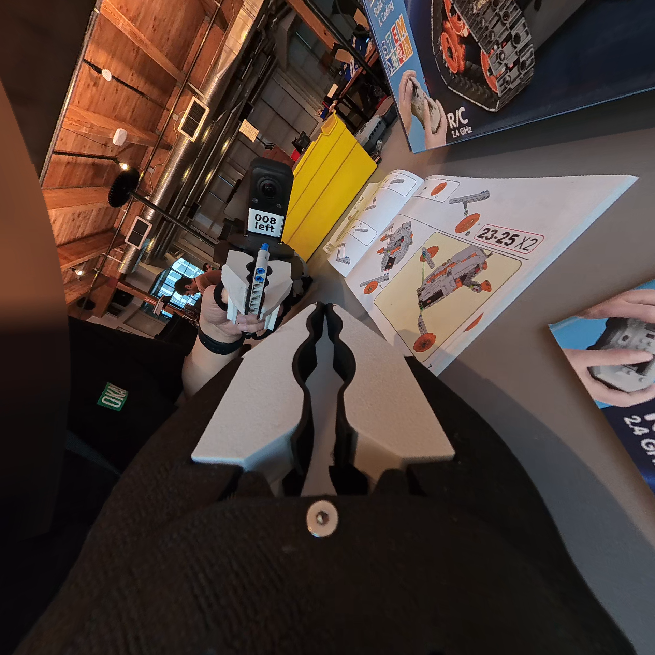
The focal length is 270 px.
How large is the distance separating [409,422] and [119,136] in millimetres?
5862

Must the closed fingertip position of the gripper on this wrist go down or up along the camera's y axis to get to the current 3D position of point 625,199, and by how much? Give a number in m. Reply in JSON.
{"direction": "up", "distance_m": 0.039}

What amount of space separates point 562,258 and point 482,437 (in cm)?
10.2

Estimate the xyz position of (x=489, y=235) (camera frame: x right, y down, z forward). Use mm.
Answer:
(97, -55, 163)

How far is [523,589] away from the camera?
0.04 m

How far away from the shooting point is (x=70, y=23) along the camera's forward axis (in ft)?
6.36

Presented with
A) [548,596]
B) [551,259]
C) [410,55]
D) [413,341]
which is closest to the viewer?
[548,596]

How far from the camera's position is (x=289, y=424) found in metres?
0.07

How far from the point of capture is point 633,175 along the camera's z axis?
115mm

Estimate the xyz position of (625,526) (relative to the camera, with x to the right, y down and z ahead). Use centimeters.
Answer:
(7.8, 5.2, 7.2)

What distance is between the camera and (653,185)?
0.11 m

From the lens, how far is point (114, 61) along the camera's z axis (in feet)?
12.02

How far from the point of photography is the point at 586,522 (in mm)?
78

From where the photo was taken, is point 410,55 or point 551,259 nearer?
point 551,259

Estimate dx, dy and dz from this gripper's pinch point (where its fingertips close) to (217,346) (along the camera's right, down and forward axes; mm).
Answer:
(-156, 40, 240)

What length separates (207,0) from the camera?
4404 mm

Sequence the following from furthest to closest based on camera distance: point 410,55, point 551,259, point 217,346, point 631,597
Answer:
1. point 217,346
2. point 410,55
3. point 551,259
4. point 631,597

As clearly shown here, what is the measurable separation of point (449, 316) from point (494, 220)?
6.8 cm

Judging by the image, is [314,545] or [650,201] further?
[650,201]

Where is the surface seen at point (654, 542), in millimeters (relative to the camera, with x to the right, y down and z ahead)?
(80, 53, 67)

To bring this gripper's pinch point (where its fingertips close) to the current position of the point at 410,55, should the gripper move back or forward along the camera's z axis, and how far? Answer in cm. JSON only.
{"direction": "forward", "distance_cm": 5.4}

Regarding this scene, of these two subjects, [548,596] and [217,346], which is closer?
[548,596]

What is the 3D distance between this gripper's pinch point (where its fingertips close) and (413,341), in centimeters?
6.1

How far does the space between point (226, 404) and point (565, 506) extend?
0.345ft

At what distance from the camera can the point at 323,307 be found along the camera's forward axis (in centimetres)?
12.7

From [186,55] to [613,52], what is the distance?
23.959 feet

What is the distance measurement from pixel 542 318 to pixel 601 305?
0.068ft
